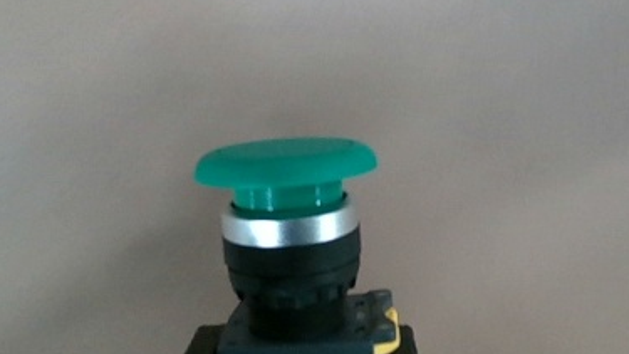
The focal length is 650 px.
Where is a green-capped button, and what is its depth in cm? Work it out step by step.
Pixel: (292, 177)
Edge pixels: (195, 177), (353, 177)
Size in pixels = 353 - 195 = 158 px
Actual size: about 3.4 cm
Depth = focal length * actual size / size in pixels = 650 * 3.4 / 158 = 14.0 cm
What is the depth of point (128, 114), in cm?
25.8
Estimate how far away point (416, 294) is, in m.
0.276
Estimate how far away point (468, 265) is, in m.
0.274
